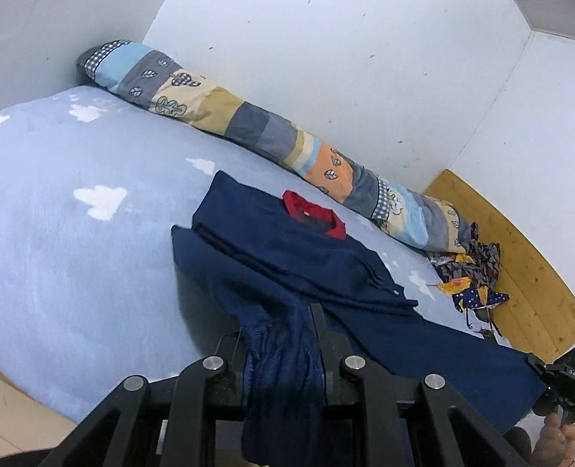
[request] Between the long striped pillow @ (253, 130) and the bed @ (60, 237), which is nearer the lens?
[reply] the bed
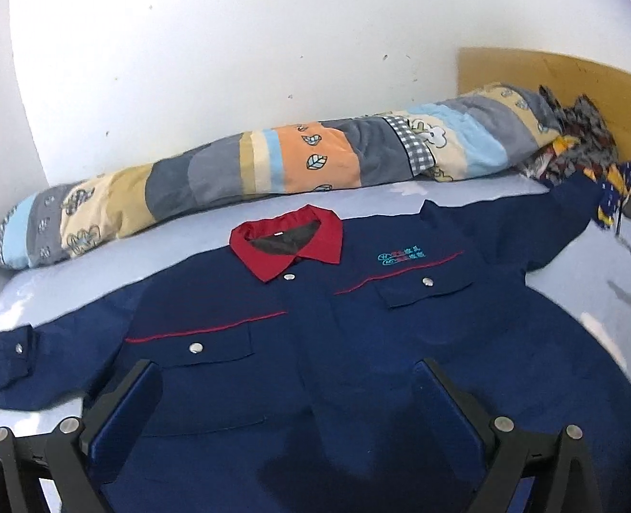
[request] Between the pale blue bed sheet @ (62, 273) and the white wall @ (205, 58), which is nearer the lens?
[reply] the pale blue bed sheet
